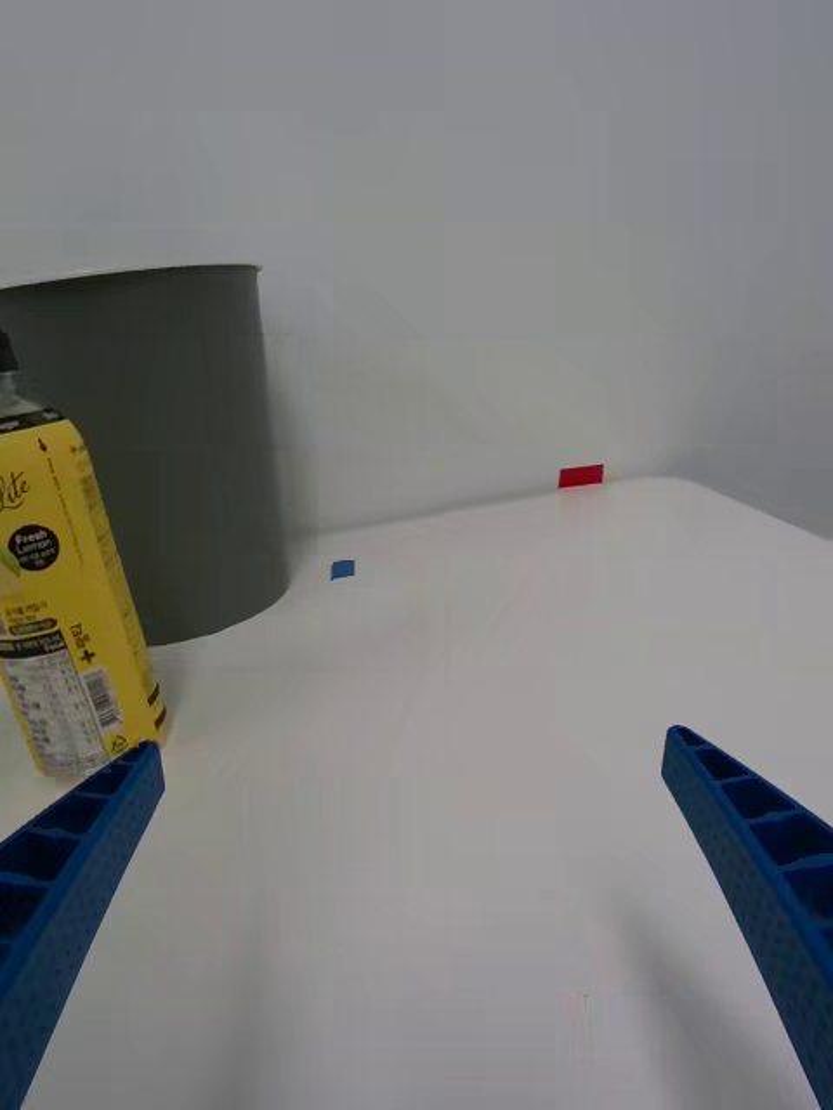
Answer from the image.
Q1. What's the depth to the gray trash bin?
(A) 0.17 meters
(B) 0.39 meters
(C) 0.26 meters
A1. (B)

